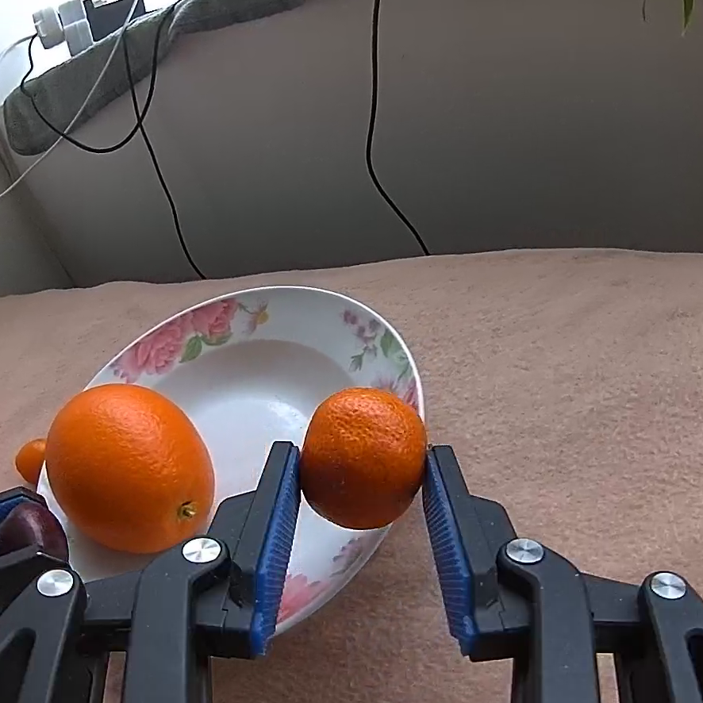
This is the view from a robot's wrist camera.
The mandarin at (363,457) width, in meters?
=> 0.03 meters.
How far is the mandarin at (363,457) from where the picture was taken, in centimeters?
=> 11 centimeters.
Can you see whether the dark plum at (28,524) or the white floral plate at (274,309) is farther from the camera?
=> The white floral plate.
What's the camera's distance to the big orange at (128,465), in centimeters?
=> 15 centimeters.
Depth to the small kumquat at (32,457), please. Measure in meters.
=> 0.22 meters.
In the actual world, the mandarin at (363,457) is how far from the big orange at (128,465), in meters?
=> 0.09 meters.
